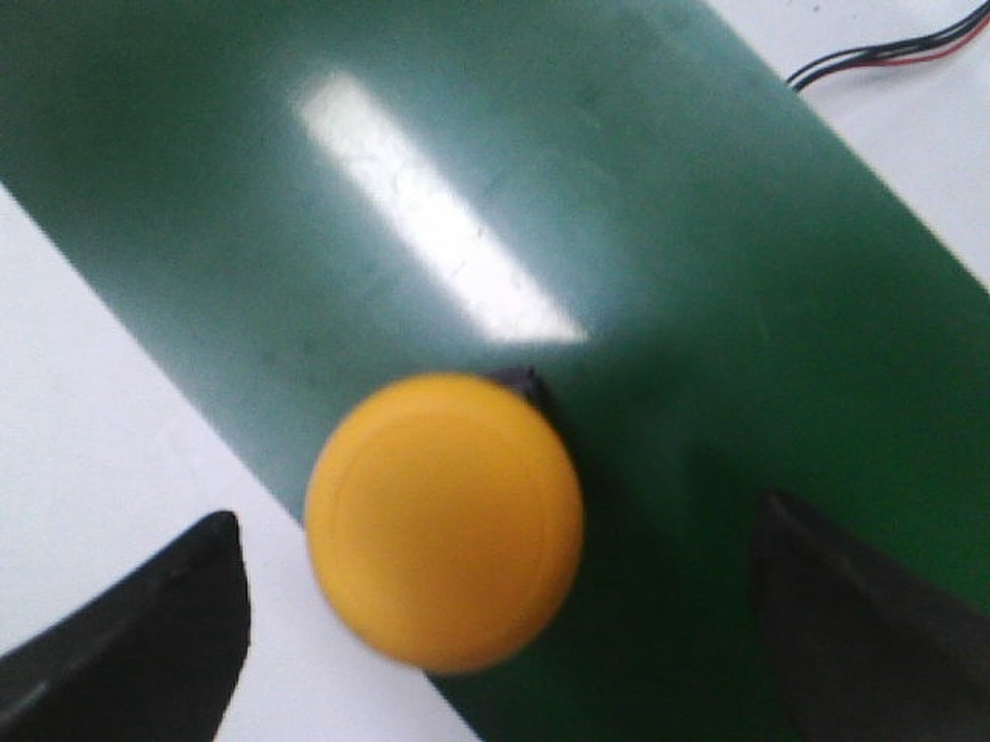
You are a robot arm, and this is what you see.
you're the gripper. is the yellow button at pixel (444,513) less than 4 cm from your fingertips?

Yes.

